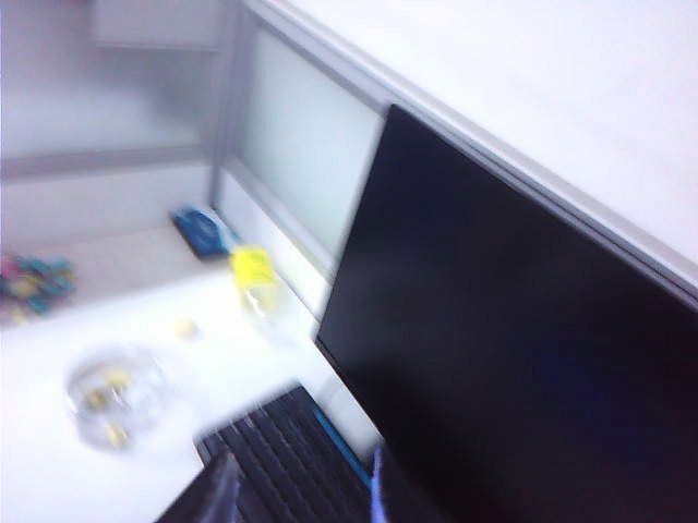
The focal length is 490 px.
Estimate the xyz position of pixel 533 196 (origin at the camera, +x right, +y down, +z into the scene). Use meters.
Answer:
(0.127, -0.045, 0.354)

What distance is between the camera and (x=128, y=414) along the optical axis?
0.581 metres

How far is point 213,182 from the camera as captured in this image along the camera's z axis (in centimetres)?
95.5

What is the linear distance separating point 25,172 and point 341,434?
1.966 feet

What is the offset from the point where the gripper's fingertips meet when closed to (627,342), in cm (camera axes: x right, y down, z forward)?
(18.4, 1.6, 22.5)

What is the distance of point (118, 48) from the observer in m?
0.728

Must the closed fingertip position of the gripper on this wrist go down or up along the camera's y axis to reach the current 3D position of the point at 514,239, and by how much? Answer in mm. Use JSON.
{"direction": "up", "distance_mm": 53}

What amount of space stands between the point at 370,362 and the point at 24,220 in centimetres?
61.1

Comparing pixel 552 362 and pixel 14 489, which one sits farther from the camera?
pixel 14 489

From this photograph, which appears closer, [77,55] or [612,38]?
[612,38]

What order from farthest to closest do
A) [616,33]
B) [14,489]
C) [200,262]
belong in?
[200,262] → [14,489] → [616,33]

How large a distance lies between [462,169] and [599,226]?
0.129 metres

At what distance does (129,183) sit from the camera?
2.792ft

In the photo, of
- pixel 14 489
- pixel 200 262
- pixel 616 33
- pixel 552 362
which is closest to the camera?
pixel 552 362

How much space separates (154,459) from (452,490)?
1.058ft

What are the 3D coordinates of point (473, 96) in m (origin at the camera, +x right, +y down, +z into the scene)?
(0.120, -0.166, 0.505)

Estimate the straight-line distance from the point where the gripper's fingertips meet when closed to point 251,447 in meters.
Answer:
0.512

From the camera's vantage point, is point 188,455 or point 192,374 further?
point 192,374

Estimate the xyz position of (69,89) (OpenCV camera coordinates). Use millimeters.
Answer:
(-415, -247, 722)

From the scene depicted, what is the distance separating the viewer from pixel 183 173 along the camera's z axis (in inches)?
35.65

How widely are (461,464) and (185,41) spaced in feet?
2.270

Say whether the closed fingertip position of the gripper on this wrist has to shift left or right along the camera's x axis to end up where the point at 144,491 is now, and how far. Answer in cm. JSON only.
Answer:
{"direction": "left", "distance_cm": 21.2}

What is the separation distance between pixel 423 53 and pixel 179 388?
19.46 inches

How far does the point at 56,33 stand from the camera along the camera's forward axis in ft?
2.191

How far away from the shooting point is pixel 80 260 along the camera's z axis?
2.706ft

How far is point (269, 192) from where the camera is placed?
0.859m

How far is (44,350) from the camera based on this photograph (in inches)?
24.29
